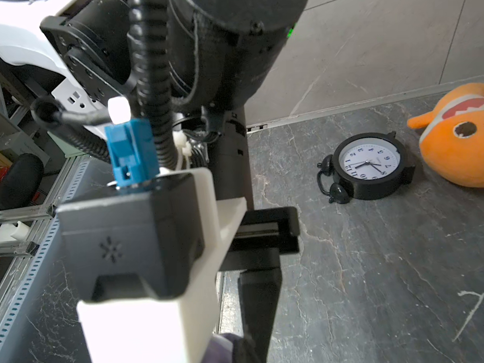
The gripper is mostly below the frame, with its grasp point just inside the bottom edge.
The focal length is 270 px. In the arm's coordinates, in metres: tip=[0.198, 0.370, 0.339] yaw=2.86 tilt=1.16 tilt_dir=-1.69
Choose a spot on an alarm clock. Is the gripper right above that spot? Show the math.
Alarm clock: at (367, 167)
Spot straight below the gripper: (206, 349)
Error right in the picture ~ 0.175 m
Error up in the picture ~ 0.288 m
Picture right, in the arm's axes = (cos(yaw), sin(yaw)) = (cos(2.86), sin(2.86)) = (-0.961, 0.278)
Picture up, in the arm's axes = (-sin(yaw), cos(yaw)) = (-0.278, -0.961)
Move = error right * picture right + error up * picture up = 0.175 * (-0.961, 0.278) + 0.288 * (-0.278, -0.961) = (-0.248, -0.228) m
Target = tip + move = (0.198, 0.370) + (-0.248, -0.228) = (-0.050, 0.142) m
Distance to move = sqrt((-0.248)**2 + (-0.228)**2) = 0.337 m
Lined up (within 0.02 m)? 0.337 >= 0.02, so no
